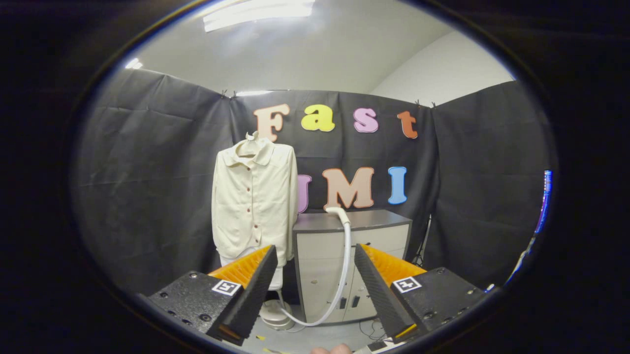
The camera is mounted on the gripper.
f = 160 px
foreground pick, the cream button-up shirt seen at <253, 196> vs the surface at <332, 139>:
the cream button-up shirt seen at <253, 196>
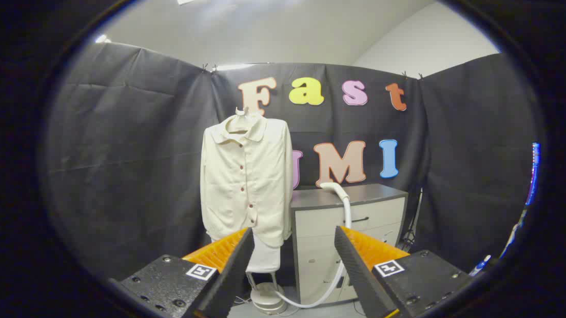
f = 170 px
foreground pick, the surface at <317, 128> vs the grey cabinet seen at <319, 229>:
the grey cabinet seen at <319, 229>
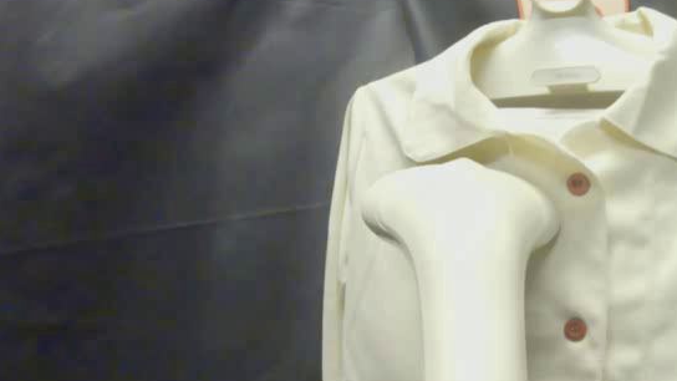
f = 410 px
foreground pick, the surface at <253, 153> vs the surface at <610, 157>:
the surface at <610, 157>
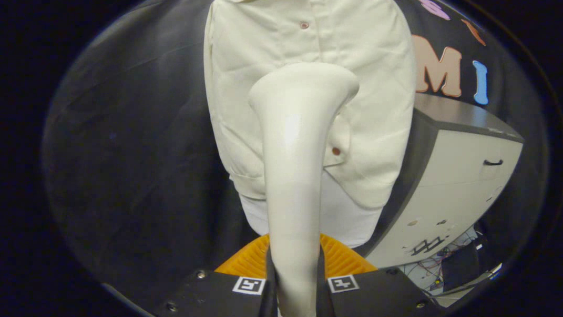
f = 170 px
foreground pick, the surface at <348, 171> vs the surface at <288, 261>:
the surface at <288, 261>
